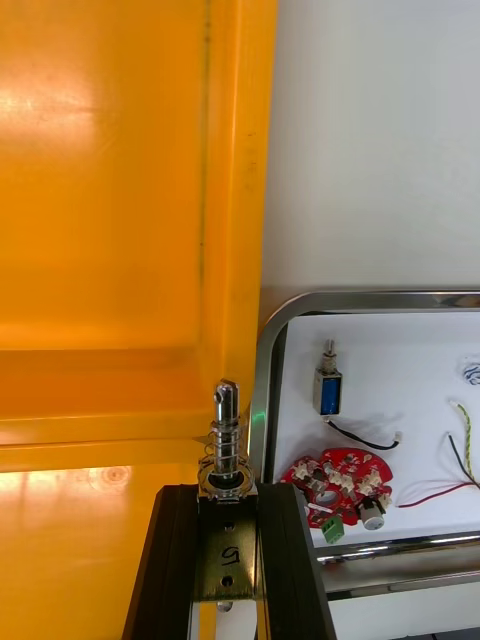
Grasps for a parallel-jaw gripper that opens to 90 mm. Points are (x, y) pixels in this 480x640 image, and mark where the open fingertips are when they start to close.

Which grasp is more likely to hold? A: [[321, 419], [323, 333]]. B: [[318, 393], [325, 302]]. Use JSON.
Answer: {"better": "A", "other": "finger_hits_object"}

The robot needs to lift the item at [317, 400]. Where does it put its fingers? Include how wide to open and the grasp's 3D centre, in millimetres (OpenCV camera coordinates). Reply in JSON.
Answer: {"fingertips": [[299, 380], [350, 375]], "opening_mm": 37, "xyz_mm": [66, 47, 272]}

